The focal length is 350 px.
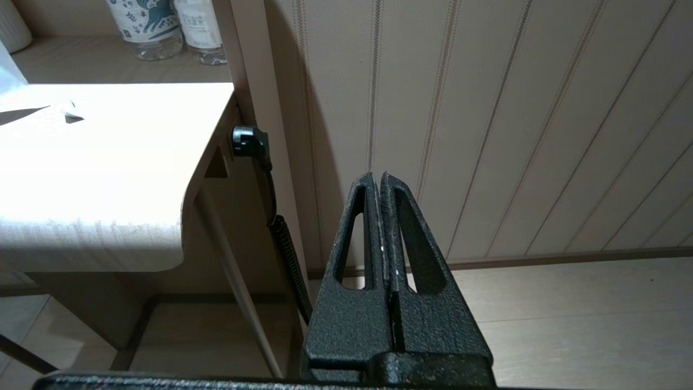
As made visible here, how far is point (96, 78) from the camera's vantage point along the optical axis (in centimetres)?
41.5

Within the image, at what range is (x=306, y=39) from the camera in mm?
542

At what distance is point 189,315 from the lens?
983 mm

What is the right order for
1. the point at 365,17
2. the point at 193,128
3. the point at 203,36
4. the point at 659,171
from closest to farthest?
the point at 193,128 < the point at 203,36 < the point at 365,17 < the point at 659,171

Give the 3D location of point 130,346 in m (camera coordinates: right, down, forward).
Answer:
(-0.587, 0.412, 0.931)

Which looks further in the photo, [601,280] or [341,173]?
[601,280]

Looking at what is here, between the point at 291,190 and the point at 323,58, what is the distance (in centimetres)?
26.6

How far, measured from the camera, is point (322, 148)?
27.38 inches

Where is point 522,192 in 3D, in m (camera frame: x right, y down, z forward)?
(0.418, -0.003, 0.838)

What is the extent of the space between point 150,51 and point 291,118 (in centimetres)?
25.2

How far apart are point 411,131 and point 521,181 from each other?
1.039ft

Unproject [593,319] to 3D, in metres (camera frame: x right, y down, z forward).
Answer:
(0.658, 0.338, 0.930)

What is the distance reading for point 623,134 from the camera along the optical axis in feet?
2.380

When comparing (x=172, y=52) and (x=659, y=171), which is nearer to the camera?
(x=172, y=52)

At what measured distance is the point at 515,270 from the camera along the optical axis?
1.043 meters

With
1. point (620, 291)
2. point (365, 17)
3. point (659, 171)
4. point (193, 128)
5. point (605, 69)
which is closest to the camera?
point (193, 128)

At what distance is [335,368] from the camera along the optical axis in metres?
0.067

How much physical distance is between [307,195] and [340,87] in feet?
0.905

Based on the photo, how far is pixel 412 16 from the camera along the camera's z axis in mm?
529

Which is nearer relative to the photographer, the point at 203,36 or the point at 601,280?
the point at 203,36

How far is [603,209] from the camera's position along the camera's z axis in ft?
2.988

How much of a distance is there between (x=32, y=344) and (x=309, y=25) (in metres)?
1.151

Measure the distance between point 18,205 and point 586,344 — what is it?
1.128 m
